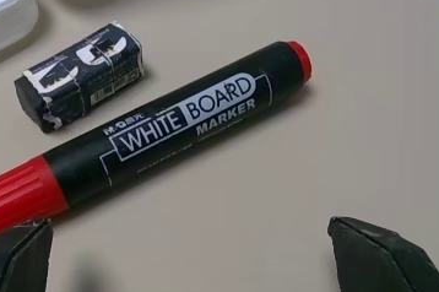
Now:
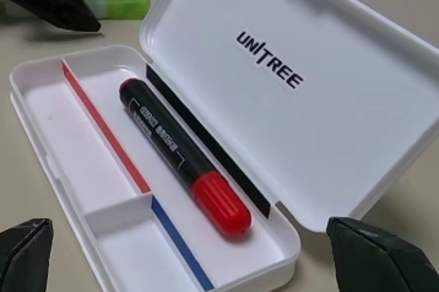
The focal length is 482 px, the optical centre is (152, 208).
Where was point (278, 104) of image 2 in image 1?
out of view
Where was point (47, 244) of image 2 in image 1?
on the gripper
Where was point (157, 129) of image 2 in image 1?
out of view
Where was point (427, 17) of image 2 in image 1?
out of view
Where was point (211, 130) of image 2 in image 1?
out of view
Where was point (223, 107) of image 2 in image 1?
out of view
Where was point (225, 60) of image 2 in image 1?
out of view
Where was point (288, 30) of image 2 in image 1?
out of view
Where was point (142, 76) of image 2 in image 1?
out of view
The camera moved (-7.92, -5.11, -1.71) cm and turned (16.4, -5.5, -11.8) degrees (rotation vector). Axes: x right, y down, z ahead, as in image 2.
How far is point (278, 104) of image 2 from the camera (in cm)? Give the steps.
In image 1: out of view, so can't triangulate
Estimated depth ≈ 24.3 cm
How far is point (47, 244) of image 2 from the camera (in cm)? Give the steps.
In image 1: it moves with the camera, so can't triangulate
Estimated depth ≈ 11.3 cm
